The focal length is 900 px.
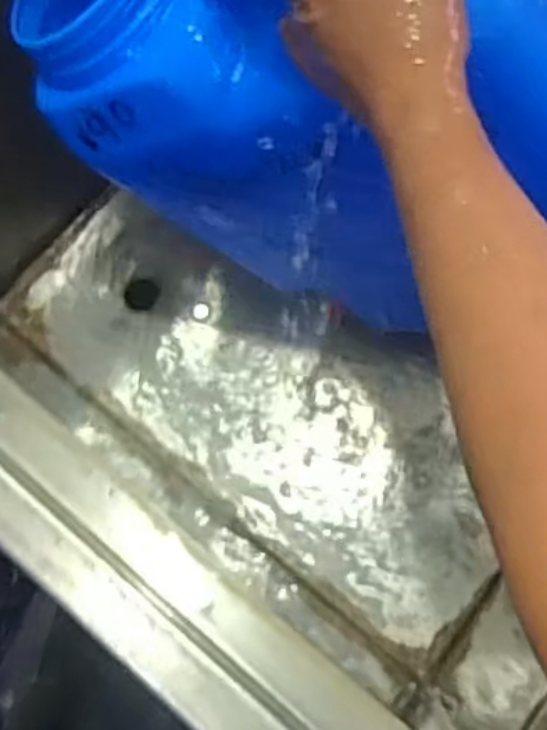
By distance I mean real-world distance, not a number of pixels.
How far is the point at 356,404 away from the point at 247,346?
0.372 feet

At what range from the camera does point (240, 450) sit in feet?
2.688

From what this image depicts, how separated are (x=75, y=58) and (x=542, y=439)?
0.368 m

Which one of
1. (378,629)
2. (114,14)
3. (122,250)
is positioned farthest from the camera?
(122,250)

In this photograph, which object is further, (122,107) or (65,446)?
(122,107)

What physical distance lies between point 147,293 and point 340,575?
0.309m

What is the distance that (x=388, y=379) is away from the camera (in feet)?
2.717

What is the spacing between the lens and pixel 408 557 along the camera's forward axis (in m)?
0.790

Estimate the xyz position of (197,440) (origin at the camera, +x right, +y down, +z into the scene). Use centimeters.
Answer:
(-6.6, 6.4, 82.7)

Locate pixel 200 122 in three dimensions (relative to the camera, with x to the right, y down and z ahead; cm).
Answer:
(-4.4, -14.4, 52.7)

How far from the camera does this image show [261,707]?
15.50 inches

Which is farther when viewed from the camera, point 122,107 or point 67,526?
point 122,107

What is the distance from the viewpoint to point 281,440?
2.695 ft

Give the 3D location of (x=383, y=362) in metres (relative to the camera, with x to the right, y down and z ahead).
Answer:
(0.102, -0.003, 0.834)

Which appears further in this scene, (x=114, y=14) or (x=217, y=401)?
(x=217, y=401)

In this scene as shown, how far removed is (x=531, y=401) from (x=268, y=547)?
1.708 feet

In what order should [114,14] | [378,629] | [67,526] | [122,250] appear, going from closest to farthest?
[67,526]
[114,14]
[378,629]
[122,250]

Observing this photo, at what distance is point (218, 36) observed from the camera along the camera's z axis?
0.497 metres

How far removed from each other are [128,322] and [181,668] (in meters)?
0.504

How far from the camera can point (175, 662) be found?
396 millimetres

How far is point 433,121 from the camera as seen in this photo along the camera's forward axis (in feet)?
1.150

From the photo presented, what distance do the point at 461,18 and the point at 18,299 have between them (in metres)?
0.601

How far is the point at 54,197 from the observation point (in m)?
0.852
